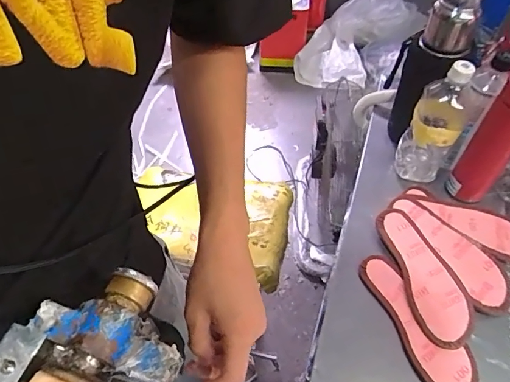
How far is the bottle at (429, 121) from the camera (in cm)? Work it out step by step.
Opposite edges: (465, 60), (409, 181)
Real size ≈ 21.0 cm
Size in the image = √((465 − 409)² + (181 − 60)²) = 133 px
Focal length ≈ 400 px
Distance from the camera = focal length × real size ÷ size in the image = 400 × 21.0 ÷ 133 = 63.2 cm
